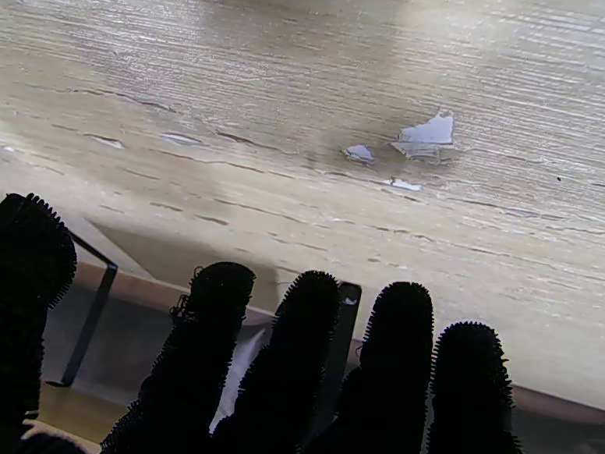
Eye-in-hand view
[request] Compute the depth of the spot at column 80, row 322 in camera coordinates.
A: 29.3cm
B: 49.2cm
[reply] B
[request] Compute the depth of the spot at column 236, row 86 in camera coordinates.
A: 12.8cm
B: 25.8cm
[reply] A
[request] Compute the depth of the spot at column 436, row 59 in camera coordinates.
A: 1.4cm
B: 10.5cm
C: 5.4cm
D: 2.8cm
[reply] B
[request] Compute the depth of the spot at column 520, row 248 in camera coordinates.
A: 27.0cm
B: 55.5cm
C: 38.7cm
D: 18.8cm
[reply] D
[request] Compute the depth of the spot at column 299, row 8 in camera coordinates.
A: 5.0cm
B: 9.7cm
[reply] B
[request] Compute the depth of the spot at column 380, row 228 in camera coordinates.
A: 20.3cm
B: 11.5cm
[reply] A
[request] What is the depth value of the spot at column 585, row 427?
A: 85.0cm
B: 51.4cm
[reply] B
